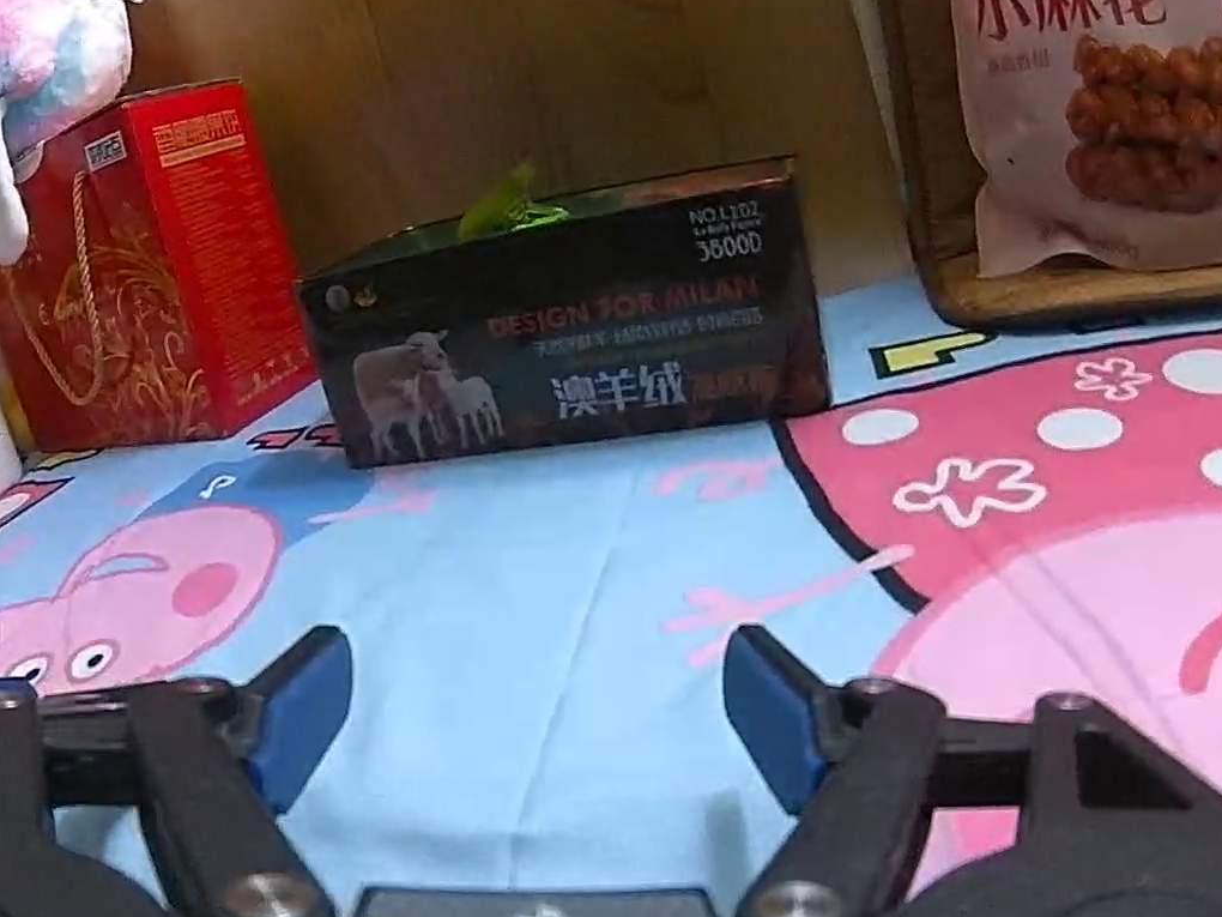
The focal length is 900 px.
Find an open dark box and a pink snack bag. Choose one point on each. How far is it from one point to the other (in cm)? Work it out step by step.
Open dark box: at (567, 333), depth ≈ 32.3 cm
Pink snack bag: at (1142, 22), depth ≈ 30.0 cm
Offset across the image ≈ 29.9 cm
Depth offset = 32.3 − 30.0 = 2.3 cm
Total distance = √(offset across the image² + depth offset²) = √(29.9² + 2.3²) = 30.0 cm
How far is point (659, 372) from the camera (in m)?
0.319
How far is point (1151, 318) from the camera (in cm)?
29.5
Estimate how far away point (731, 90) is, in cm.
45.4
